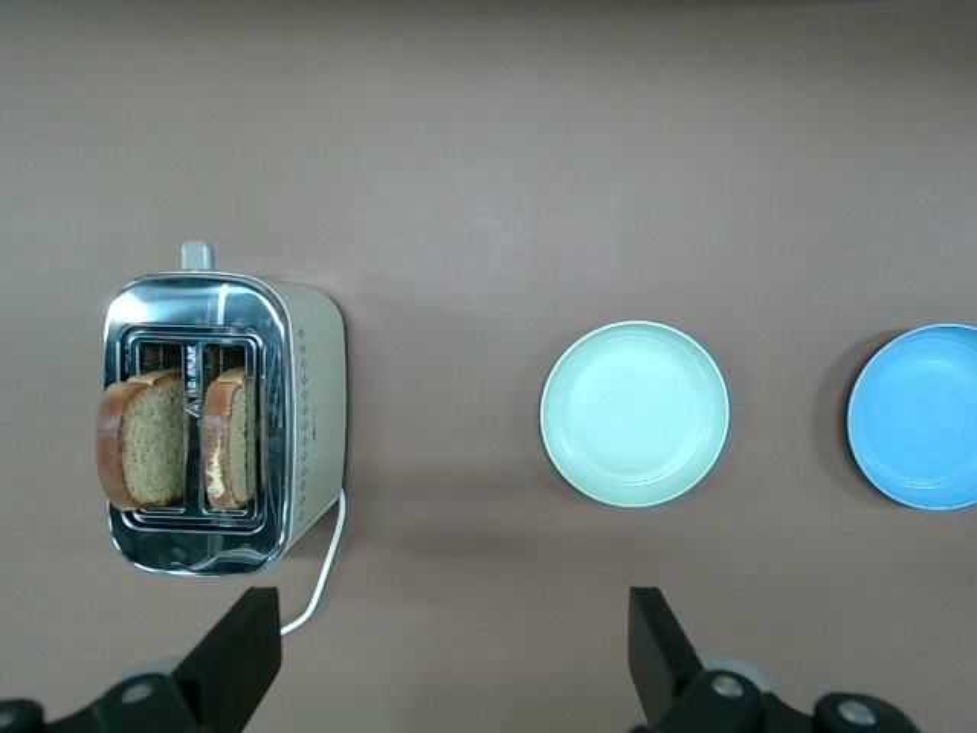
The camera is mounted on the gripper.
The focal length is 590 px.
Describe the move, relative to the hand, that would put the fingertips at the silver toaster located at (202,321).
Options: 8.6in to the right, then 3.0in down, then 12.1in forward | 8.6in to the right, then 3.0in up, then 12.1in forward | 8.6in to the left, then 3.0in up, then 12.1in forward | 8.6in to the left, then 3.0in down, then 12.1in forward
8.6in to the left, then 3.0in up, then 12.1in forward
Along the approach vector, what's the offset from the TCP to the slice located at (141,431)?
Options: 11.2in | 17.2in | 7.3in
11.2in
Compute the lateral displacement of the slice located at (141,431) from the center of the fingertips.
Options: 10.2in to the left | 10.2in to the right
10.2in to the left
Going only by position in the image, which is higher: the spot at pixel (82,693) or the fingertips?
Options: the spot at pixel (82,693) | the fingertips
the fingertips
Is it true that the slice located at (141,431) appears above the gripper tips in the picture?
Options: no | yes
yes
